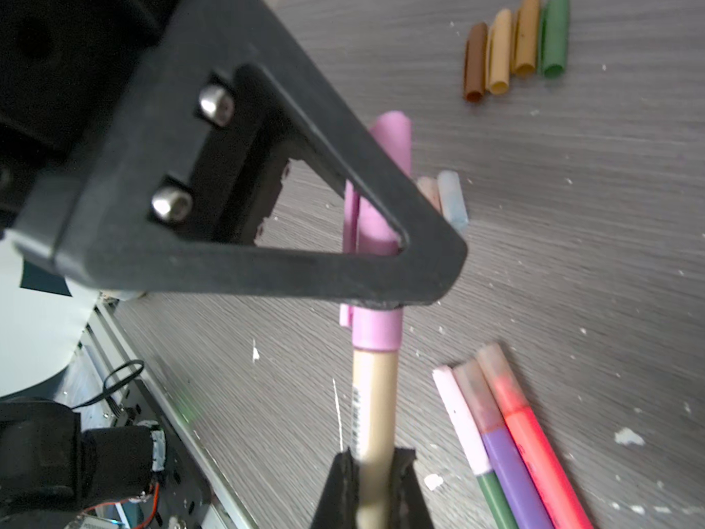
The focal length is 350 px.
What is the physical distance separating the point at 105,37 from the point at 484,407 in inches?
8.01

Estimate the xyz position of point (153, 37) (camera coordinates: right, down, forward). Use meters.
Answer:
(-0.037, -0.040, 0.069)

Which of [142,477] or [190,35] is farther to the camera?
[142,477]

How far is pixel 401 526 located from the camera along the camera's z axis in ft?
0.217

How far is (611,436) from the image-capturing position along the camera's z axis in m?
0.161

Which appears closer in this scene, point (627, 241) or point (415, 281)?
point (415, 281)

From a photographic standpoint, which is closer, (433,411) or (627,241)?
(627,241)

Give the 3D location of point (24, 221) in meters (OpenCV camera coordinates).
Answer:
(-0.061, -0.007, 0.068)

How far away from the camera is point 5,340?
0.522 metres

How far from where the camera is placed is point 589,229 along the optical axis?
0.620ft

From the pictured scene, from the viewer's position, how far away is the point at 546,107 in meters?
0.222

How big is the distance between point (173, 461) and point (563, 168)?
40.7 cm

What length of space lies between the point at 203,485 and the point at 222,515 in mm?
32

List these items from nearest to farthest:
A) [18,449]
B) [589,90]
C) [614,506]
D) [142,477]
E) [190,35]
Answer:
1. [190,35]
2. [614,506]
3. [589,90]
4. [18,449]
5. [142,477]

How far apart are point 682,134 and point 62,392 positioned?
77.6cm

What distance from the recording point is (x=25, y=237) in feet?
0.222

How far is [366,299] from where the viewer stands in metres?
0.078

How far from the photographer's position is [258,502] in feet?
0.923

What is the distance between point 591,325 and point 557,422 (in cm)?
5.2

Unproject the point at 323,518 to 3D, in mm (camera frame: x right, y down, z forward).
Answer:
(-6, 47, 67)

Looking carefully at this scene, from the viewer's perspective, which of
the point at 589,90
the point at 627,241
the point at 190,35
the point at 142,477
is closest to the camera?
the point at 190,35

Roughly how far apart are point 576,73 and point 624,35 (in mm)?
30

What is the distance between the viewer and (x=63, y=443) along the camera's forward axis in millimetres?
289
